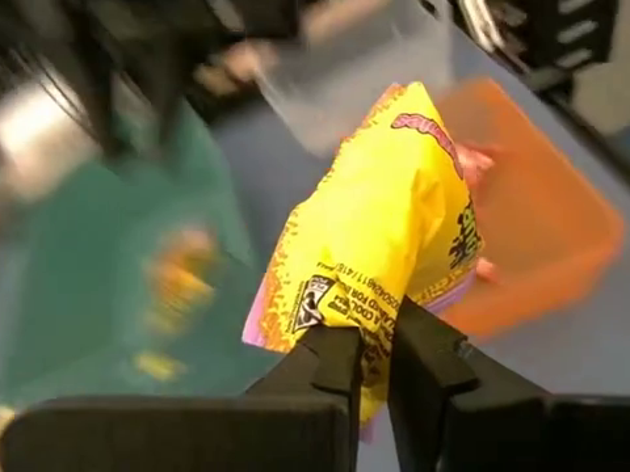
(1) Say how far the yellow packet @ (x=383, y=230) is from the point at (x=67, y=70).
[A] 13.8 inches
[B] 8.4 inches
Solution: B
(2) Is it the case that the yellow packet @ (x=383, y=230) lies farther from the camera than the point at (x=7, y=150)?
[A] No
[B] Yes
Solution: A
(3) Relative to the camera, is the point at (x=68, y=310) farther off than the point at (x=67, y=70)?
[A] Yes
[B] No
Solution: A
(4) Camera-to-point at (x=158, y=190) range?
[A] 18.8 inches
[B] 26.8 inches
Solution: A
